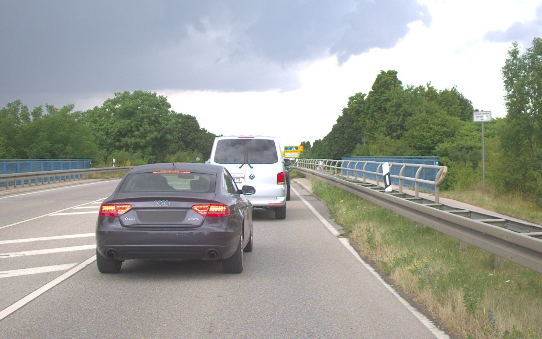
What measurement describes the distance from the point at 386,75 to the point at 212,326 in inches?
2500

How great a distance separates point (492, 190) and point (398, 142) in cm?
3409

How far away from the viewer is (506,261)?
1098 cm

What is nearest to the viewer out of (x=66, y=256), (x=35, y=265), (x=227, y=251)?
(x=227, y=251)

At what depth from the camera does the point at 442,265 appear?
10895 mm

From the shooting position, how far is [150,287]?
11.0m

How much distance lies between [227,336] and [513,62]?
22.8m

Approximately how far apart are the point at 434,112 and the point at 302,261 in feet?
178

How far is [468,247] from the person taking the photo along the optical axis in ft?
42.4

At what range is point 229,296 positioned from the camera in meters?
10.3

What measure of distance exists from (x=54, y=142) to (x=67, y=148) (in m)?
1.13

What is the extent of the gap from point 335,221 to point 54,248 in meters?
8.07

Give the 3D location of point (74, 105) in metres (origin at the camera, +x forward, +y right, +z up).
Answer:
(66.65, -13.41, 4.13)

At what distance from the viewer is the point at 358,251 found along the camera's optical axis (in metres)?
15.1

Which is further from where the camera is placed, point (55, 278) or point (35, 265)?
point (35, 265)

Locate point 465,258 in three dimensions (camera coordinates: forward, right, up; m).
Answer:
(11.25, 2.28, -1.06)

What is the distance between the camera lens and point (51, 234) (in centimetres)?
1804

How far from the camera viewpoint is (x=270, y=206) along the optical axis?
863 inches

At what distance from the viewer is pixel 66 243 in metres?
16.2

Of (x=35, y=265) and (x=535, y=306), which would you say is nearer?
(x=535, y=306)

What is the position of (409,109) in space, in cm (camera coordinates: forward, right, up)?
(6723, 973, 392)

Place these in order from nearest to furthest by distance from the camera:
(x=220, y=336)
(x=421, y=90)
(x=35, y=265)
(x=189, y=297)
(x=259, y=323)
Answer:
(x=220, y=336) → (x=259, y=323) → (x=189, y=297) → (x=35, y=265) → (x=421, y=90)

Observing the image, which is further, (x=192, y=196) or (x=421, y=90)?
(x=421, y=90)
